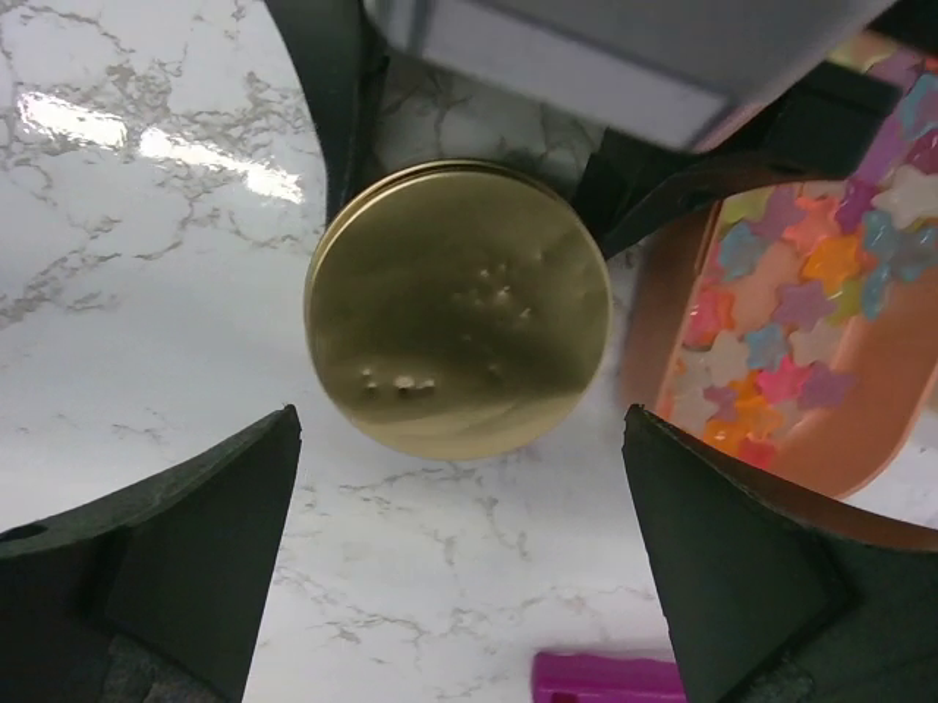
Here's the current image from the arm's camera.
<question>How far past the fingertips, in the pointing direction, is the round gold metal lid? Give it in centimetres. Reply in plain English.</question>
<answer>Roughly 2.7cm.</answer>
<question>Can you confirm the jaws are lined up with the round gold metal lid to within 5cm? Reply YES or NO.</question>
<answer>YES</answer>
